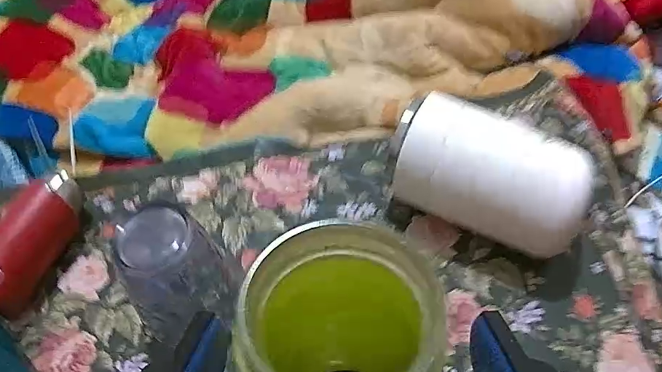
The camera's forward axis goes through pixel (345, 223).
Give me the signed offset of the white cup from the camera along each of the axes x forward, y left, z up, in inches. (11.0, -3.5, 0.6)
What is the position of the red flask in inches, measured from the camera along the axes x forward, y left, z up? (10.6, 9.8, -1.0)
